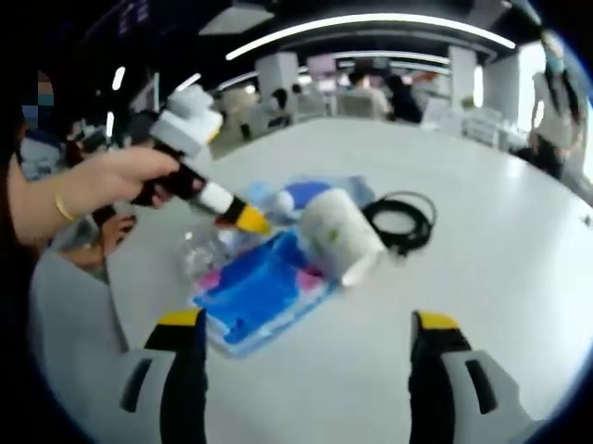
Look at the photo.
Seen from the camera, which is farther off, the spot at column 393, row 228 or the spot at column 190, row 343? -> spot at column 393, row 228
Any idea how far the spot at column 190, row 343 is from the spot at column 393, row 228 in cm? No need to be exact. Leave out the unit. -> 26
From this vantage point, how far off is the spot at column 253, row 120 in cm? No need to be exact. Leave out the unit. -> 375
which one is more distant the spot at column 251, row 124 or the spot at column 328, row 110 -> spot at column 251, row 124
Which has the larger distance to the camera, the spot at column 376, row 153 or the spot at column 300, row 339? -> spot at column 376, row 153
